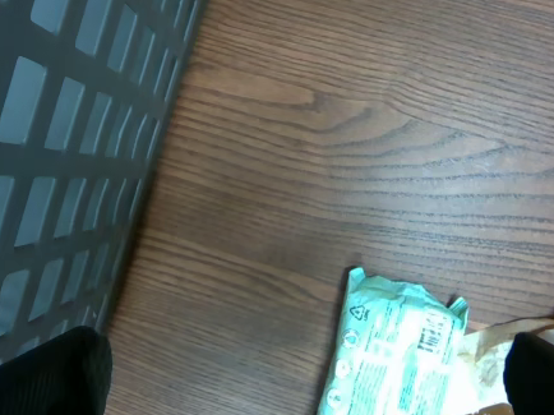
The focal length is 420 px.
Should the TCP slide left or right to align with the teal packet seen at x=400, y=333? Right
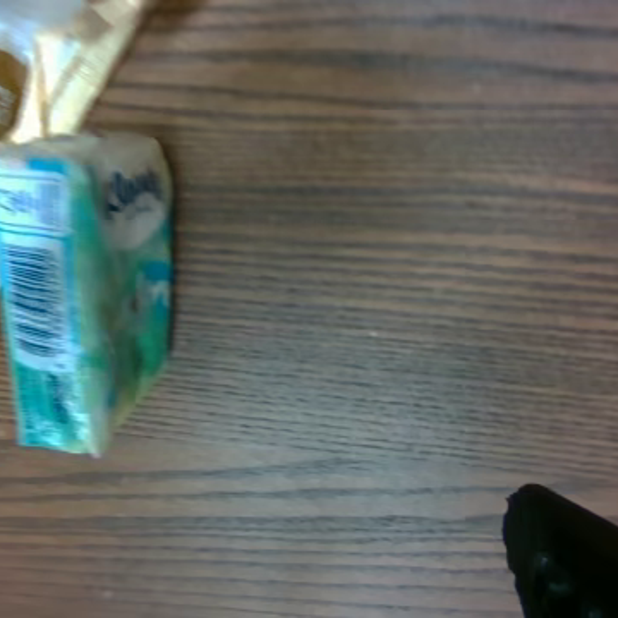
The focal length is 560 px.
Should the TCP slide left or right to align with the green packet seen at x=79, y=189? Left
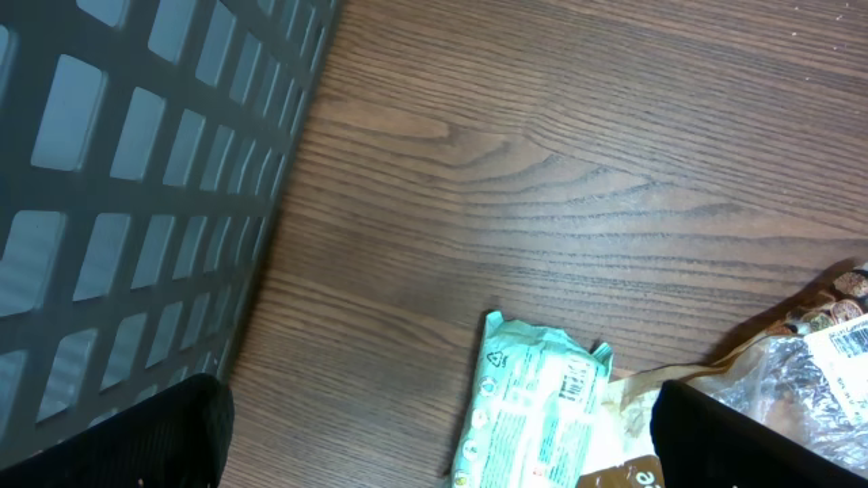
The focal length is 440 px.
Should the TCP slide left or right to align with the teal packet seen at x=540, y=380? Right
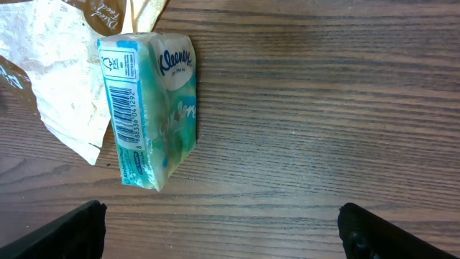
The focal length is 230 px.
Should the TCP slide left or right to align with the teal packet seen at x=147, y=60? Left
